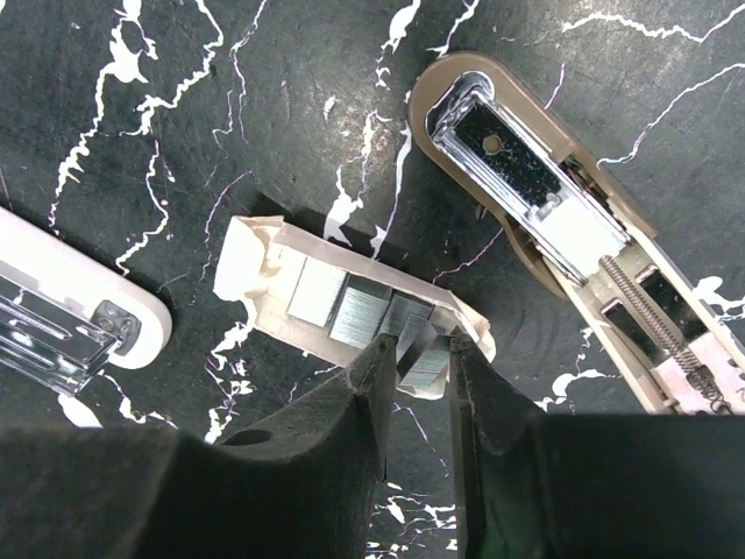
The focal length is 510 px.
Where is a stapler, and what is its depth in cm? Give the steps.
Location: (49, 313)
Opposite edges: (2, 362), (68, 246)
Apparent span = sqrt((68 - 2)^2 + (362 - 246)^2) = 133 px
Physical span ≈ 3.7 cm
Depth = focal length * physical span / apparent span = 510 * 3.7 / 133 = 14.2 cm
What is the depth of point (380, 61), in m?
0.123
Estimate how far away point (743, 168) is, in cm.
13.0
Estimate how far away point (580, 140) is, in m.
0.130
